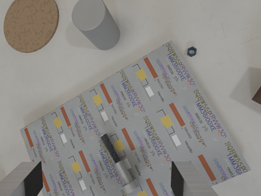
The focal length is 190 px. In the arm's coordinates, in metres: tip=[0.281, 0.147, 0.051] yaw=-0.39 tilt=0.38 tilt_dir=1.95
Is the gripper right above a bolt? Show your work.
Bolt: at (120, 166)
Where the gripper would land: (129, 156)
Gap right in the image ≈ -0.006 m
Gap up in the image ≈ -0.009 m
Image right, in the arm's axes = (cos(yaw), sin(yaw)) = (cos(-0.39), sin(-0.39)) = (0.925, -0.380)
Image up, in the arm's axes = (-sin(yaw), cos(yaw)) = (0.380, 0.925)
Move = gap right × image right + gap up × image up = -0.006 × (0.925, -0.380) + (-0.009) × (0.380, 0.925) = (-0.009, -0.006) m
New position = tip + move = (0.281, 0.147) + (-0.009, -0.006) = (0.272, 0.141) m
Distance to move = √((-0.009)² + (-0.006)²) = 0.011 m
Lined up (within 0.02 m)? 0.011 < 0.02, so yes
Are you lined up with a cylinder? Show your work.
Cylinder: at (96, 23)
Where the gripper would land: (129, 156)
Gap right in the image ≈ -0.024 m
Gap up in the image ≈ 0.139 m
Image right, in the arm's axes = (cos(yaw), sin(yaw)) = (cos(-0.39), sin(-0.39)) = (0.925, -0.380)
Image up, in the arm's axes = (-sin(yaw), cos(yaw)) = (0.380, 0.925)
Move = gap right × image right + gap up × image up = -0.024 × (0.925, -0.380) + 0.139 × (0.380, 0.925) = (0.031, 0.138) m
New position = tip + move = (0.281, 0.147) + (0.031, 0.138) = (0.312, 0.285) m
Distance to move = √(0.031² + 0.138²) = 0.141 m
Lined up (within 0.02 m)? 0.141 ≥ 0.02, so no
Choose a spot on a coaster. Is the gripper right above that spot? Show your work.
Coaster: at (30, 24)
Where the gripper would land: (129, 156)
Gap right in the image ≈ -0.151 m
Gap up in the image ≈ 0.184 m
Image right, in the arm's axes = (cos(yaw), sin(yaw)) = (cos(-0.39), sin(-0.39)) = (0.925, -0.380)
Image up, in the arm's axes = (-sin(yaw), cos(yaw)) = (0.380, 0.925)
Move = gap right × image right + gap up × image up = -0.151 × (0.925, -0.380) + 0.184 × (0.380, 0.925) = (-0.070, 0.228) m
New position = tip + move = (0.281, 0.147) + (-0.070, 0.228) = (0.211, 0.375) m
Distance to move = √((-0.070)² + 0.228²) = 0.239 m
Lined up (within 0.02 m)? 0.239 ≥ 0.02, so no
